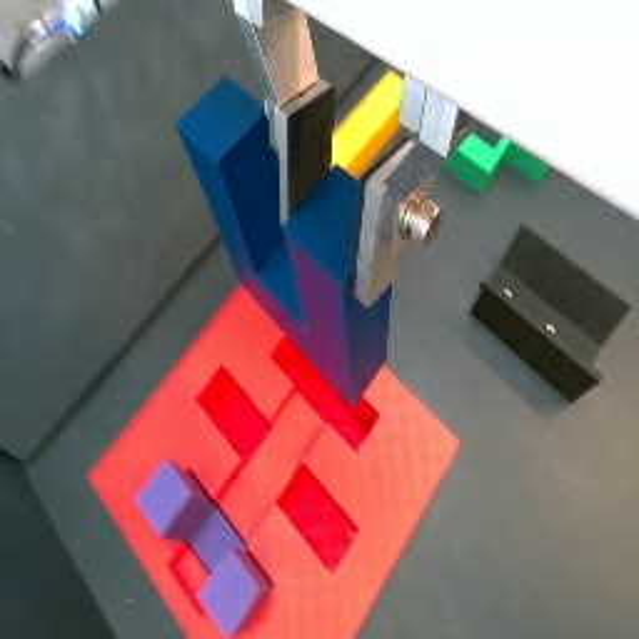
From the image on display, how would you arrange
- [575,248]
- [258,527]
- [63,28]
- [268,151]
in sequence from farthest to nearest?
1. [63,28]
2. [575,248]
3. [258,527]
4. [268,151]

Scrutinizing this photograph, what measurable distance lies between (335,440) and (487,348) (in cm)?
19.2

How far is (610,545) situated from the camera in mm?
347

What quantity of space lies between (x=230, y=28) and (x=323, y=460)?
14.90 inches

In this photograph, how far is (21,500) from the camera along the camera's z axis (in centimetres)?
37.0

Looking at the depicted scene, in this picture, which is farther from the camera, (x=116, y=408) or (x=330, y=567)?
(x=116, y=408)

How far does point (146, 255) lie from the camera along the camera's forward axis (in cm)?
43.6

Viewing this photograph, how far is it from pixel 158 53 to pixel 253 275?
0.965 ft

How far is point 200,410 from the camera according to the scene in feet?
1.167

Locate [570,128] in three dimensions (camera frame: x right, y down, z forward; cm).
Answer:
(4.1, -2.3, 6.2)

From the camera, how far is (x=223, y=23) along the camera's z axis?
0.445m

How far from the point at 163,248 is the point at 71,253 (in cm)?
9.1

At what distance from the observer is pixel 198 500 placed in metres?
0.295

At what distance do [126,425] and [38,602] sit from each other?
0.133 m

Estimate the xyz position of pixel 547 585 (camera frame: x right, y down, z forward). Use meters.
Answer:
(0.207, 0.173, 0.339)

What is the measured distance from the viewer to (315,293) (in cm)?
16.8

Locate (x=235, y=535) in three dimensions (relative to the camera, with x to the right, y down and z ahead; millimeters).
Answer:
(-64, 135, 327)

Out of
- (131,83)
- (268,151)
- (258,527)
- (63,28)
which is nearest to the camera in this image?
(268,151)

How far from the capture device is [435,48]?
0.073 m

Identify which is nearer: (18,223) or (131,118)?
(18,223)

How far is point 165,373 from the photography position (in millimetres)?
428

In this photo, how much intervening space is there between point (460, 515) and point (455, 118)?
33.3 cm

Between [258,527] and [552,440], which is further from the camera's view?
[552,440]
